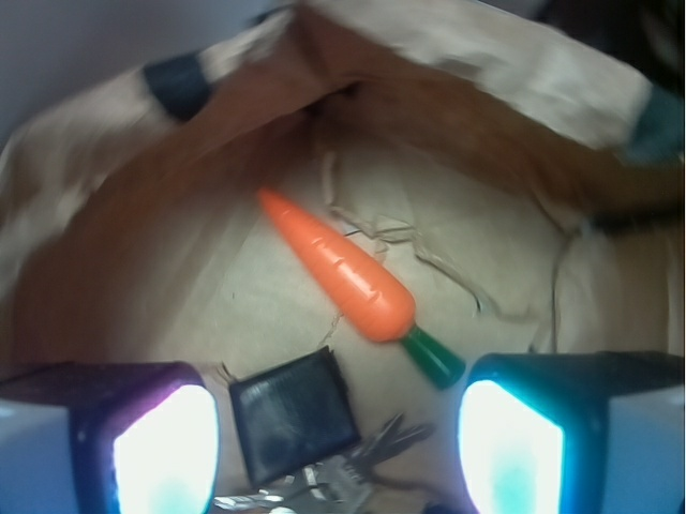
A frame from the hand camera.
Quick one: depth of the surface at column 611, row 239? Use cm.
15.0 centimeters

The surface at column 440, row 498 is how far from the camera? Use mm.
158 millimeters

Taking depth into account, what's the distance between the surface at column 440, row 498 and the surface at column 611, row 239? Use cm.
14.2 centimeters

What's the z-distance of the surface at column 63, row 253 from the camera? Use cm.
11.9 centimeters

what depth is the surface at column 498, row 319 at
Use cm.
17.5 centimeters

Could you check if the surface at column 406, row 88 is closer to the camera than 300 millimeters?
yes

